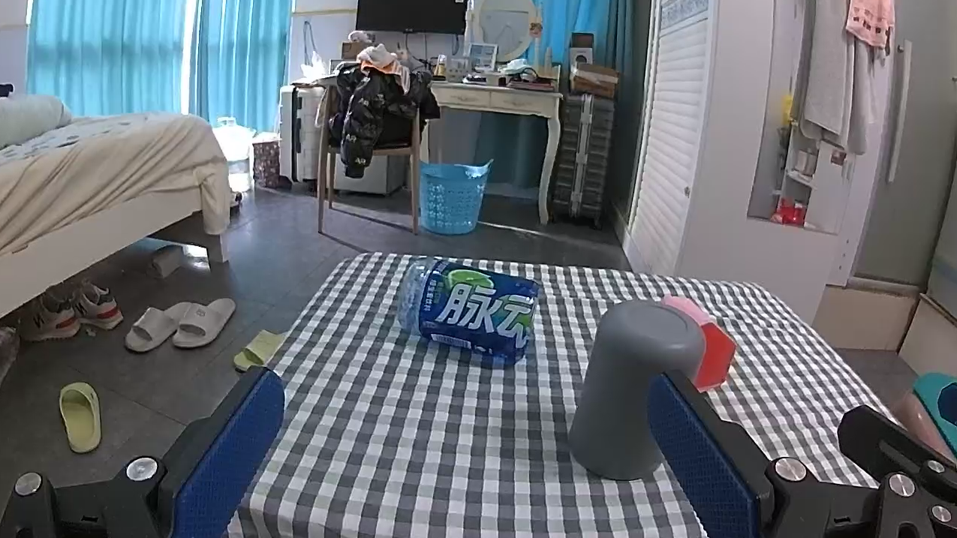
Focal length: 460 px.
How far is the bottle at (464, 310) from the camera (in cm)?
37.7
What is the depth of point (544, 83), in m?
2.370
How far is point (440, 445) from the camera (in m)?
0.283
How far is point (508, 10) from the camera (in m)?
2.486
